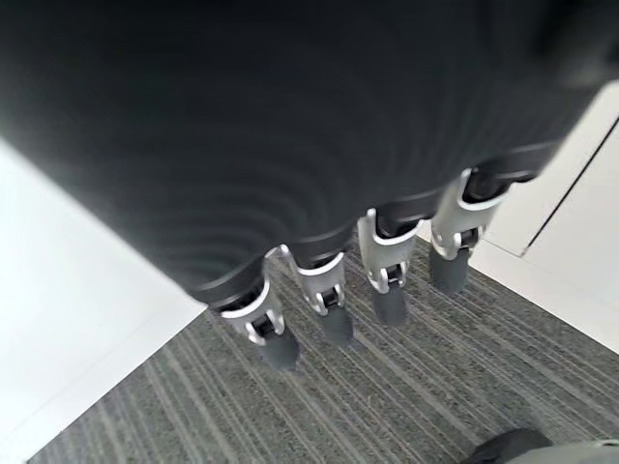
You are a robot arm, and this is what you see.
The spot at (338, 75) has a depth from the camera of 5.6 cm.
Measured from the camera, the closer of the spot at (368, 349) and the spot at (235, 252) is the spot at (235, 252).
Going straight from the spot at (390, 121) to the spot at (423, 181) covers 2.8 cm.
The spot at (423, 181) is at a depth of 9.0 cm.
As far as I can tell, the spot at (373, 385) is 39.5 cm from the camera.
In this image, the depth of the spot at (326, 48) is roughly 5.3 cm.
Taking depth into account, the spot at (326, 48) and the spot at (338, 75) are 0.5 cm apart.
